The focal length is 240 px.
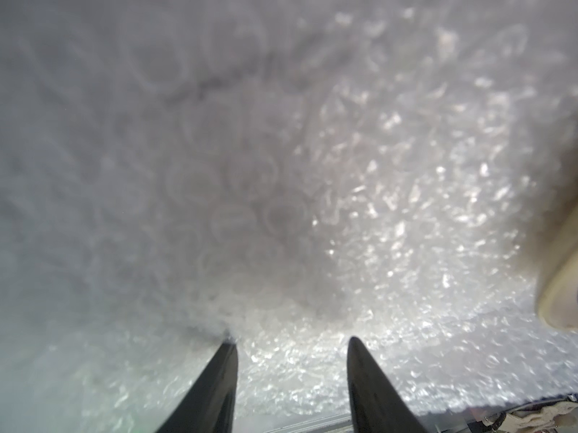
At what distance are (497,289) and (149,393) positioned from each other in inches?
6.11

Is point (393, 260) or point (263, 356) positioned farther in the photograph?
point (263, 356)

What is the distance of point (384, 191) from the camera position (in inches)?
2.24

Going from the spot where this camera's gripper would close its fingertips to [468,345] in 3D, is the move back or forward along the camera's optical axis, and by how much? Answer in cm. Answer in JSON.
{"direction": "forward", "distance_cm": 3.7}

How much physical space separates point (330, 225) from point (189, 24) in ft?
0.15

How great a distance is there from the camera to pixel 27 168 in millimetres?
44

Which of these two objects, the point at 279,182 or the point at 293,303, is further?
the point at 293,303

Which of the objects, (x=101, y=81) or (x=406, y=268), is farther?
(x=406, y=268)

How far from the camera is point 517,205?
0.07 meters

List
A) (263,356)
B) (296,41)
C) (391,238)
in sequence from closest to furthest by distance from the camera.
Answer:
1. (296,41)
2. (391,238)
3. (263,356)

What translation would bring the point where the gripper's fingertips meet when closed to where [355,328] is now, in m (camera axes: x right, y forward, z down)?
(0.024, 0.005, -0.006)

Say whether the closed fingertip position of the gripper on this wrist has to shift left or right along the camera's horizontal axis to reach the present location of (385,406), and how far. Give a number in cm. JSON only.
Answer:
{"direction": "right", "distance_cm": 2.2}

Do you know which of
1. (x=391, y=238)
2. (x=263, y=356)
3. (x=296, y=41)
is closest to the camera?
(x=296, y=41)

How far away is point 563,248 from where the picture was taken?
0.07 meters

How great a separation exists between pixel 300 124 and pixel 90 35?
0.03 m

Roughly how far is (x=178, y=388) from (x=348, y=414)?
13.8 cm

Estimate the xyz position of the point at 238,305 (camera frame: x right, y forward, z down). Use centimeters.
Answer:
(-1.6, 7.9, 2.7)

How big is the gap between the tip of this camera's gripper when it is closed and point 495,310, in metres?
0.09

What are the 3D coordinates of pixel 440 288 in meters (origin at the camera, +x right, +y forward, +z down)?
(0.056, 0.089, 0.025)

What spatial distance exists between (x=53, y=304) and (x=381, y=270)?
0.09 m

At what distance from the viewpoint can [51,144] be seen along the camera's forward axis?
4.3 centimetres

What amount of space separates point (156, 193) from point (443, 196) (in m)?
0.07

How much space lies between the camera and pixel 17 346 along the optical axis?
7.7 centimetres

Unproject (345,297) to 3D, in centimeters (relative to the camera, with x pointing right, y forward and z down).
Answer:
(2.0, 8.5, 2.7)

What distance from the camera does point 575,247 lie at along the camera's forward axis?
0.06 m

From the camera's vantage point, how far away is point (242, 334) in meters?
0.09

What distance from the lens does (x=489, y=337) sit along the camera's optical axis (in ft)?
0.42
